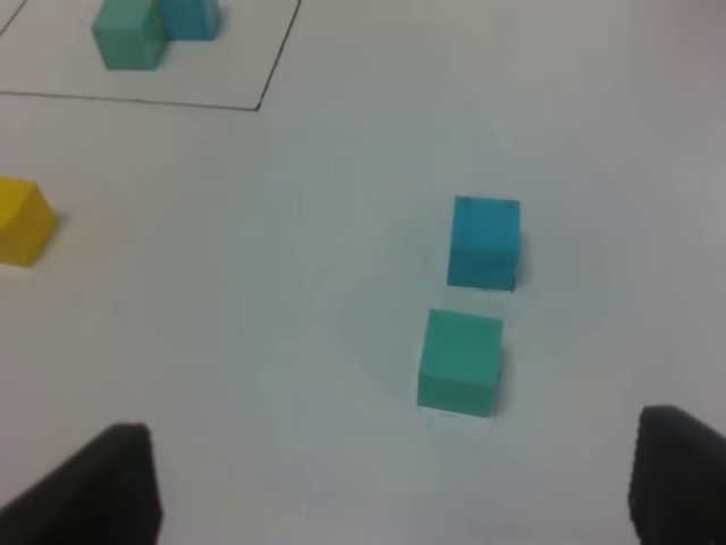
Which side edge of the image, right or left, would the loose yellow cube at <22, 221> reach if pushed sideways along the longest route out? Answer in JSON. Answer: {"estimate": "right"}
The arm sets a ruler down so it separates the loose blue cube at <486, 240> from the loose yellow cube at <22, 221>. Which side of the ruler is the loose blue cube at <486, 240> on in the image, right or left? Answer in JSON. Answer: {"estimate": "right"}
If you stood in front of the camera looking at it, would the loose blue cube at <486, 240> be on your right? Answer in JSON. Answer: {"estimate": "no"}
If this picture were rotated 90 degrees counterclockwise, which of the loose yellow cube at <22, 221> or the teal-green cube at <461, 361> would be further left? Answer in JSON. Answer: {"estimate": "the loose yellow cube"}
